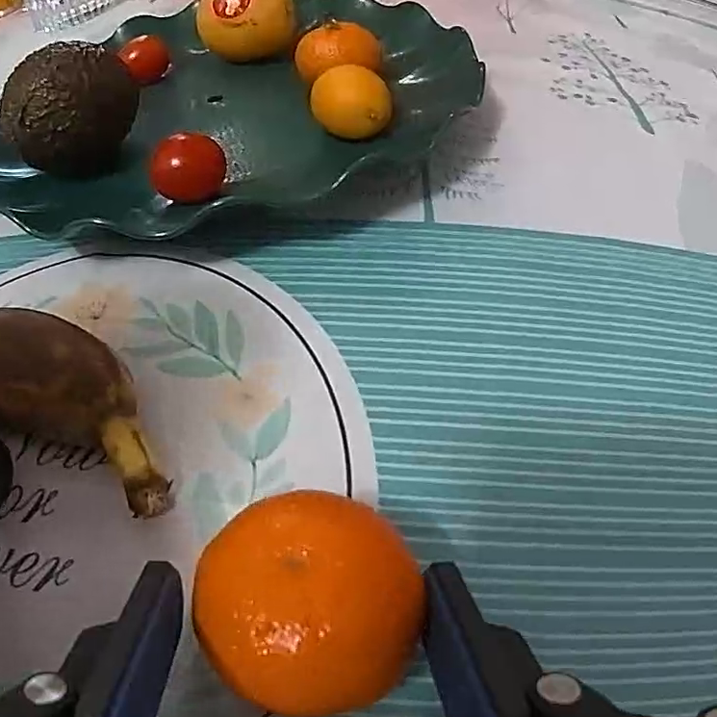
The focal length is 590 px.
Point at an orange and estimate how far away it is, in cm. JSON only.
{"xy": [310, 591], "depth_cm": 10.0}
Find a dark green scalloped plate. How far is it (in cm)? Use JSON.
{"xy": [284, 161], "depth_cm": 22.0}
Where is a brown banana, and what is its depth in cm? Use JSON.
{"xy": [16, 370], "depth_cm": 14.8}
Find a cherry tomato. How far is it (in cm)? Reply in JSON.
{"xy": [188, 166], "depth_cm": 19.6}
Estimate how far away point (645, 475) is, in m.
0.140
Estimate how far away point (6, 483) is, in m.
0.152
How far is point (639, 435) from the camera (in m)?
0.147
